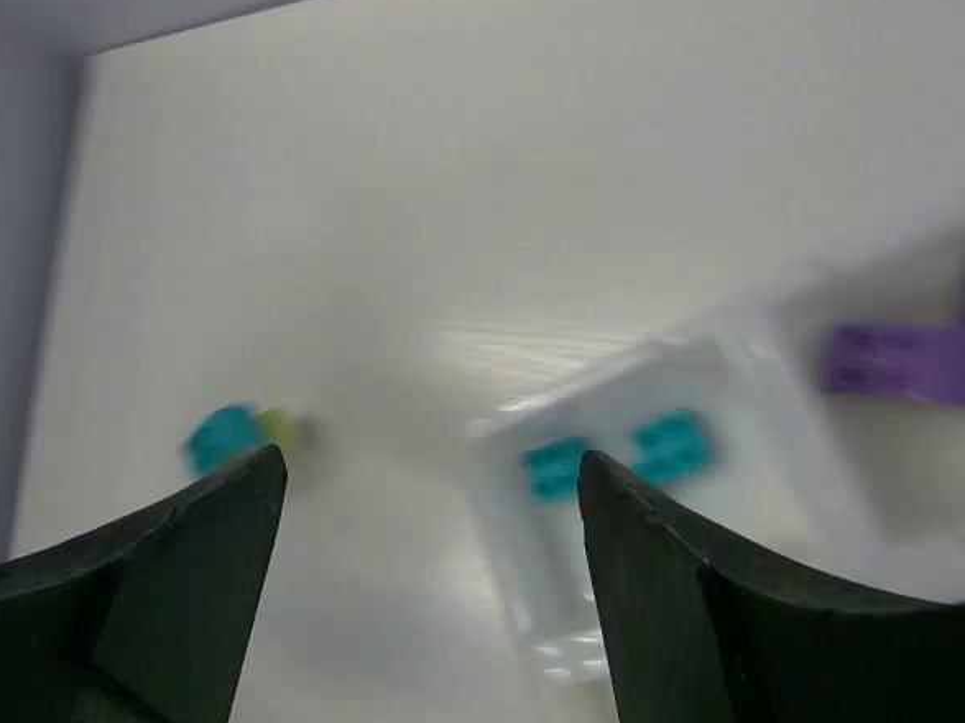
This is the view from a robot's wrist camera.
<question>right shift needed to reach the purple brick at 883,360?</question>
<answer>Yes.</answer>
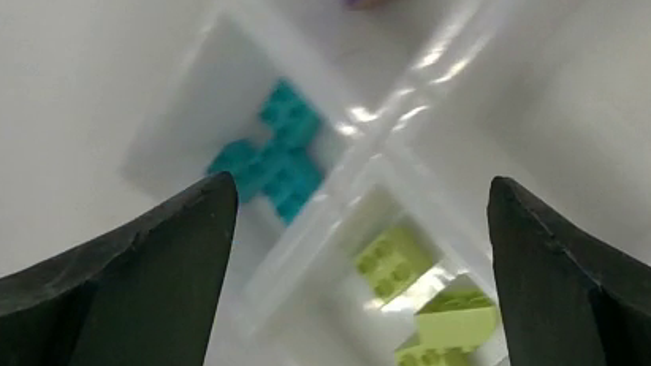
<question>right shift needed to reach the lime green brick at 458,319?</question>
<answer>Yes.</answer>
